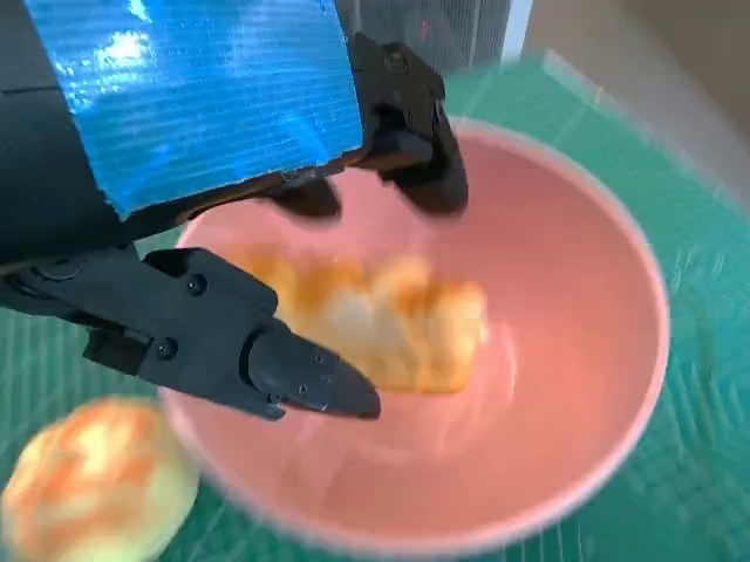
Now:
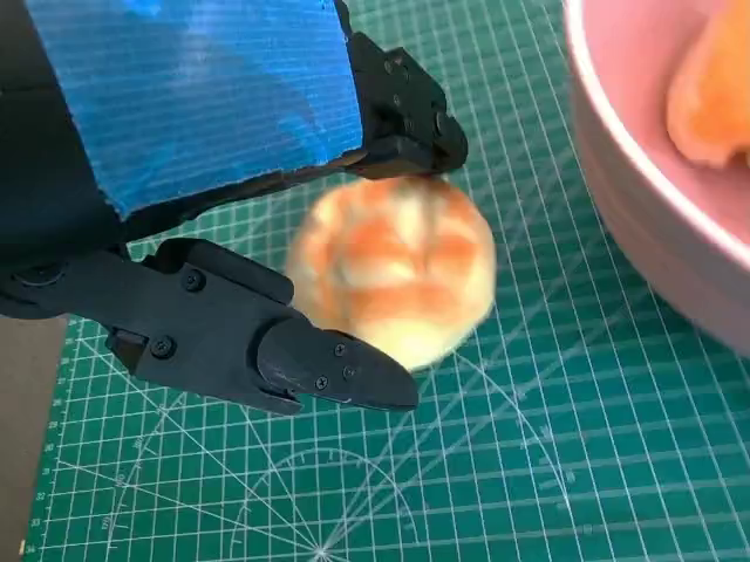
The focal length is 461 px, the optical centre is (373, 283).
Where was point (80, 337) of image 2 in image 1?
out of view
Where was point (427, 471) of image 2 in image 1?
out of view
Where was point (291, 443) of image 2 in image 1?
out of view
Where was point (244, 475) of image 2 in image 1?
out of view
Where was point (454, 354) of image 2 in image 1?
[186, 526]
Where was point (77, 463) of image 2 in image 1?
out of view
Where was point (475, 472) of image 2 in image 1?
out of view
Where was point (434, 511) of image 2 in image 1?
out of view
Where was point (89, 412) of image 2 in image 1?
out of view
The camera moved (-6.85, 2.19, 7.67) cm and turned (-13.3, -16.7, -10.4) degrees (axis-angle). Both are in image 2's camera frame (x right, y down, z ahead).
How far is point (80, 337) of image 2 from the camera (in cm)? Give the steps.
Match in image 1: out of view, so can't triangulate
Depth ≈ 22.9 cm
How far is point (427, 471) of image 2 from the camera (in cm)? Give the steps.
Match in image 1: out of view, so can't triangulate
Depth ≈ 17.1 cm
